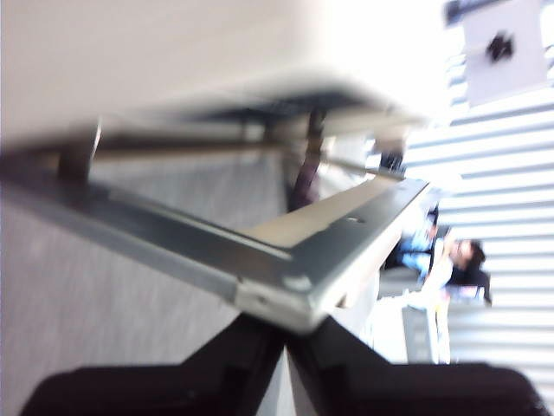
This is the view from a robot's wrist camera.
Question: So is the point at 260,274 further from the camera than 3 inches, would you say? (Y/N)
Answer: Y

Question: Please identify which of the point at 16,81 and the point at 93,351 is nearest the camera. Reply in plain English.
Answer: Of the point at 16,81 and the point at 93,351, nearest the camera position is the point at 16,81.

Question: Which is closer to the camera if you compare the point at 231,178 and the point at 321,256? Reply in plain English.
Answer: Looking at the point at 231,178 and the point at 321,256, the camera sits closer to the point at 321,256.

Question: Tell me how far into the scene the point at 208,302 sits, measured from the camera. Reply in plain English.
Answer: The scene depth at the point at 208,302 is 14 inches.

